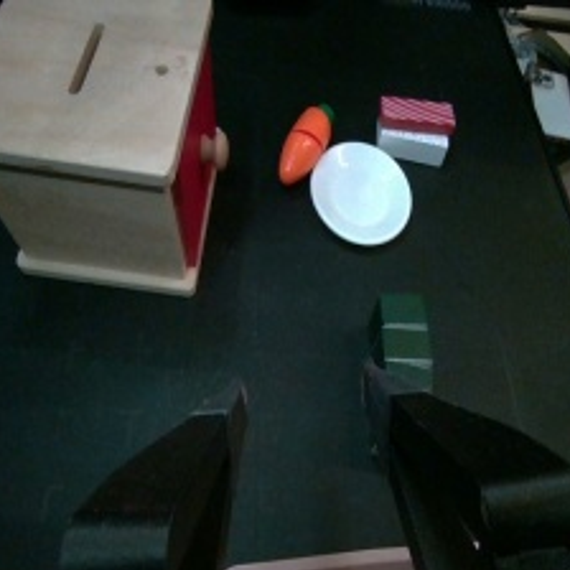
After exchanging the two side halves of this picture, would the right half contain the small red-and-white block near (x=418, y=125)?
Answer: No
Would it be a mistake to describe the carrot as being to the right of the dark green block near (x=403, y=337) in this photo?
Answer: Yes
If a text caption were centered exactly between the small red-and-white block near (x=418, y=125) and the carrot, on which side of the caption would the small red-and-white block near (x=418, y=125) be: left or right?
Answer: Right
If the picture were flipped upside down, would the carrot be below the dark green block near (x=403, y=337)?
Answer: Yes
